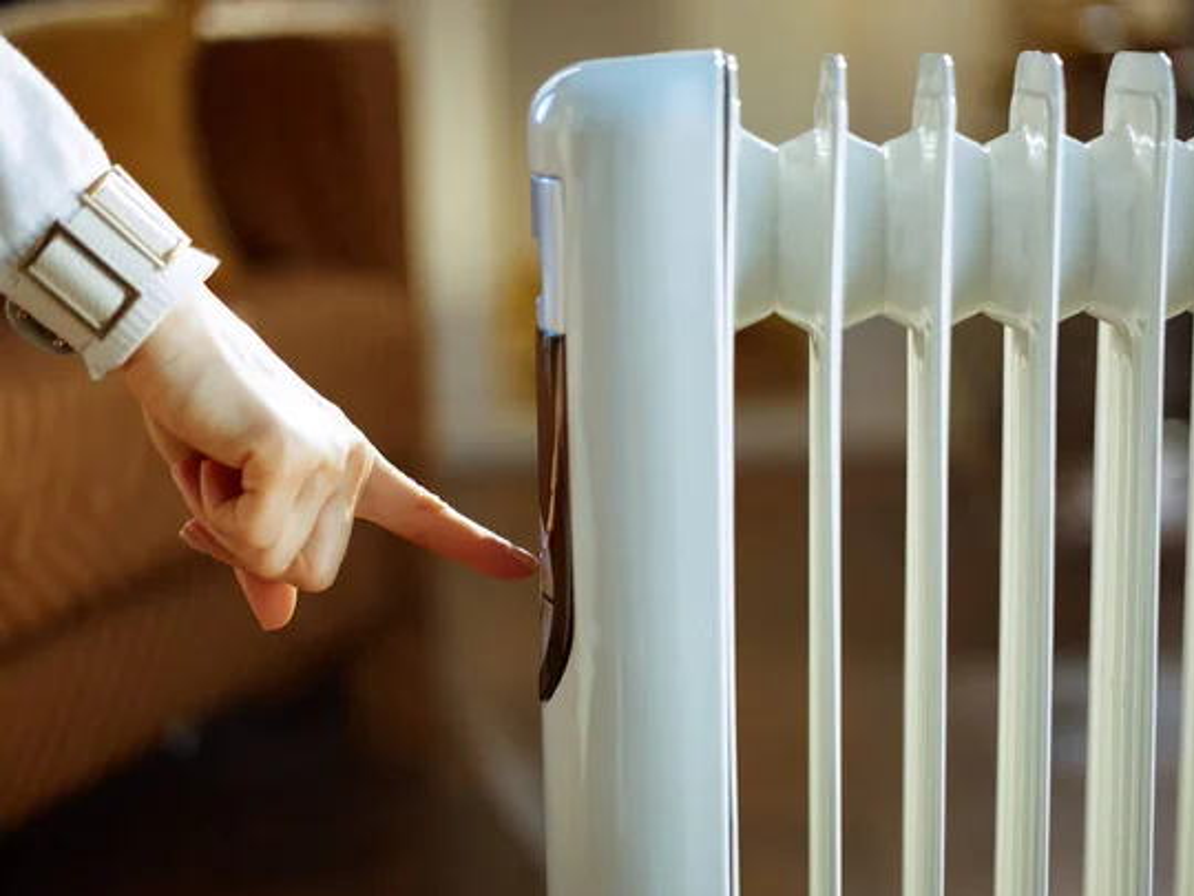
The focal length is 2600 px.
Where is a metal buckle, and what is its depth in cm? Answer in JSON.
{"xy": [60, 293], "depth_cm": 97.7}
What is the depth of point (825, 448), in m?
1.079
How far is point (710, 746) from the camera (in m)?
1.082
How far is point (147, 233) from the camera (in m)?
0.982
